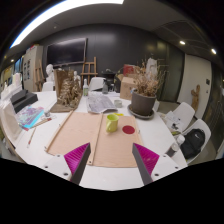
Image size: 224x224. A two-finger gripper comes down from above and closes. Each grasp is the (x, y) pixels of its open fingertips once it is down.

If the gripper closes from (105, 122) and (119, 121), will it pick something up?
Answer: Yes

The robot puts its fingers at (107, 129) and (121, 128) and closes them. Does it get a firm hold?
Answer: No

